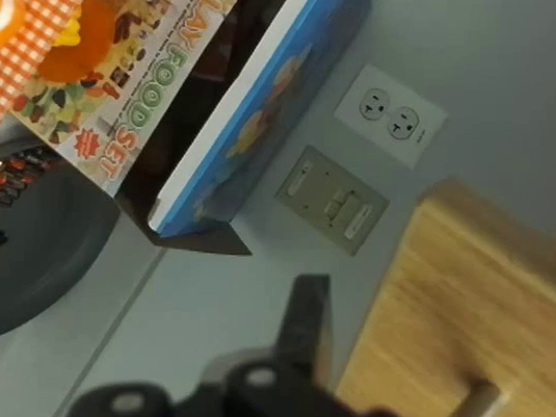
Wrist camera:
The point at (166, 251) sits 91.8 centimetres from the camera.
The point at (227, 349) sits 87.0 centimetres from the camera.
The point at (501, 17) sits 77.8 centimetres from the camera.
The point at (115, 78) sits 69.5 centimetres from the camera.
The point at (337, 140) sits 83.9 centimetres from the camera.
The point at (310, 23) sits 66.2 centimetres from the camera.
